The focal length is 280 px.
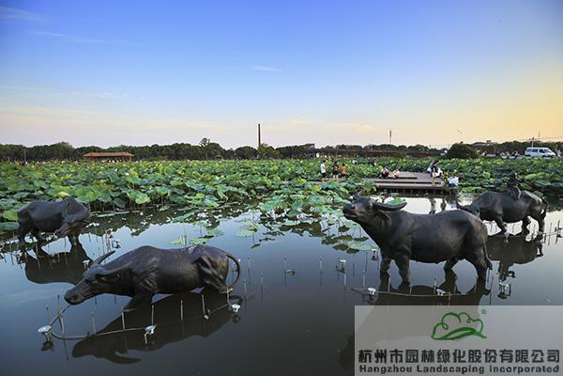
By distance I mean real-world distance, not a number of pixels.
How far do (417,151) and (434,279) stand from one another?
50520mm

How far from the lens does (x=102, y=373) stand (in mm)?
2779

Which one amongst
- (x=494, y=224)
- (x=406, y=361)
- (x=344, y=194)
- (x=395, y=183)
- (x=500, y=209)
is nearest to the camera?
(x=406, y=361)

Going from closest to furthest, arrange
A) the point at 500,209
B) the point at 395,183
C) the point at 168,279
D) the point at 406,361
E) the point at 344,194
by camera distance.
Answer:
the point at 406,361, the point at 168,279, the point at 500,209, the point at 344,194, the point at 395,183

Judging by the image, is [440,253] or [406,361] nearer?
[406,361]

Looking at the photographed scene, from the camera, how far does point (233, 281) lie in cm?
472

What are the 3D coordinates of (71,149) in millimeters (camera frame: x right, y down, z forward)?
(-38879, -7045, 51625)

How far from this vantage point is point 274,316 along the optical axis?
3.74 meters

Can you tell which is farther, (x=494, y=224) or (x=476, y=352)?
(x=494, y=224)

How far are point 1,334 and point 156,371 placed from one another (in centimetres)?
229

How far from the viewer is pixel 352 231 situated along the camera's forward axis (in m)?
7.50

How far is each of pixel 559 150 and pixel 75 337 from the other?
61.2 m

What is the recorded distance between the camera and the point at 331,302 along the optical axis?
406 cm

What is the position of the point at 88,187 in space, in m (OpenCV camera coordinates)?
(-6.52, -0.02, 9.42)

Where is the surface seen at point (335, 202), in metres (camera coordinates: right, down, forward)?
(2.18, 0.59, 11.27)

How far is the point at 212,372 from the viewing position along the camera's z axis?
2777 mm

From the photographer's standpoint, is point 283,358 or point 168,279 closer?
point 283,358

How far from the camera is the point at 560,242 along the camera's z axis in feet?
21.3

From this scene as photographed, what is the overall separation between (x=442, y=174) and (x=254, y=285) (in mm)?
18133

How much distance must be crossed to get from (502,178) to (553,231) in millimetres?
10735

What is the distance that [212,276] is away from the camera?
157 inches

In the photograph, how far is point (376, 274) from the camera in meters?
4.95

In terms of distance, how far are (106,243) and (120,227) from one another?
1.68 meters
